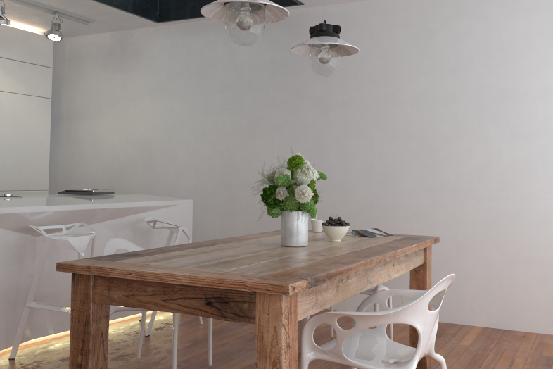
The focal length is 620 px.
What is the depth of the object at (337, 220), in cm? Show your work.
Opposite edges: (322, 222), (349, 223)
True size ≈ 13.8 cm
Size in pixels = sqrt((349 - 322)^2 + (223 - 222)^2) = 27 px
Distance from the camera = focal length * true size / size in pixels = 620 * 13.8 / 27 = 316.9 cm
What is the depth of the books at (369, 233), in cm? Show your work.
Opposite edges: (351, 234), (392, 235)
True size ≈ 23.4 cm
Size in pixels = sqrt((392 - 351)^2 + (235 - 234)^2) = 41 px
Distance from the camera = focal length * true size / size in pixels = 620 * 23.4 / 41 = 353.9 cm
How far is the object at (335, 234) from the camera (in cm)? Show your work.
Opposite edges: (322, 226), (349, 227)
True size ≈ 14.1 cm
Size in pixels = sqrt((349 - 322)^2 + (227 - 226)^2) = 27 px
Distance from the camera = focal length * true size / size in pixels = 620 * 14.1 / 27 = 323.8 cm
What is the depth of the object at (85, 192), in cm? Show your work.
Opposite edges: (57, 192), (114, 192)
True size ≈ 45.4 cm
Size in pixels = 114 - 57 = 57 px
Distance from the camera = focal length * true size / size in pixels = 620 * 45.4 / 57 = 493.8 cm
